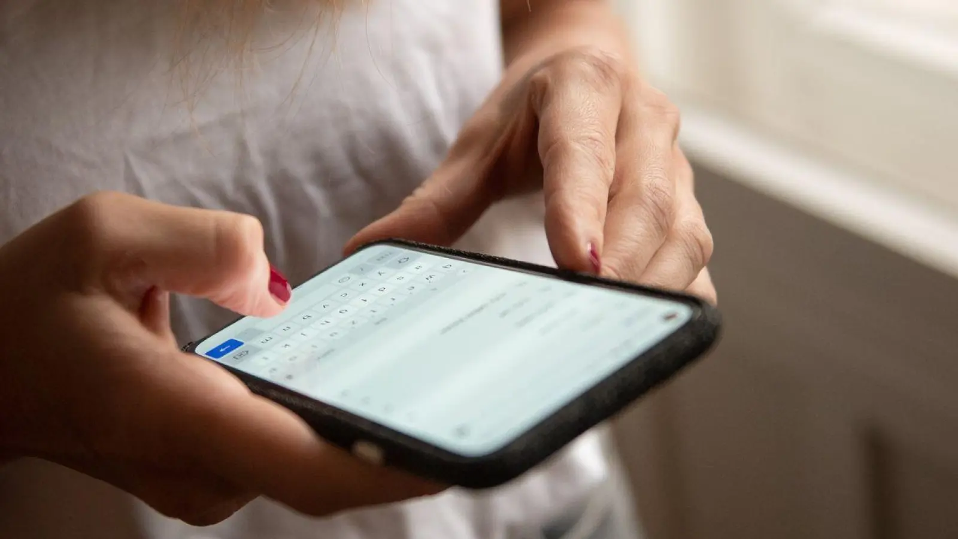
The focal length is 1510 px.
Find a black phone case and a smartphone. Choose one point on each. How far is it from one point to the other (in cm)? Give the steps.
Black phone case: pixel (536, 435), depth ≈ 35.7 cm
Smartphone: pixel (460, 359), depth ≈ 39.8 cm
Gap in the image plane ≈ 2.4 cm
Depth gap = 39.8 - 35.7 = 4.1 cm
Distance = √(gap in the image plane² + depth gap²) = √(2.4² + 4.1²) = 4.8 cm
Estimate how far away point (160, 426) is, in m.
0.38
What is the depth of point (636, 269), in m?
0.43
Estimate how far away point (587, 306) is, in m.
0.40
